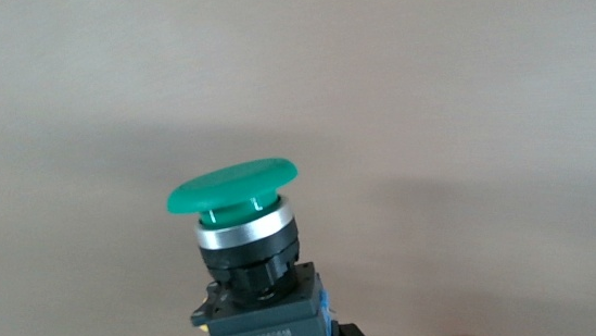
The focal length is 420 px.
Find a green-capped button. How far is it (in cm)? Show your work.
Pixel: (229, 197)
Edge pixels: (169, 211), (290, 181)
Apparent size = sqrt((290 - 169)^2 + (211 - 181)^2) = 125 px
Physical size: about 3.5 cm
Depth = focal length * physical size / apparent size = 420 * 3.5 / 125 = 11.8 cm
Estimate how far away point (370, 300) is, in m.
0.231
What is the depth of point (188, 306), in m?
0.248
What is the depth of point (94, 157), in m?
0.244
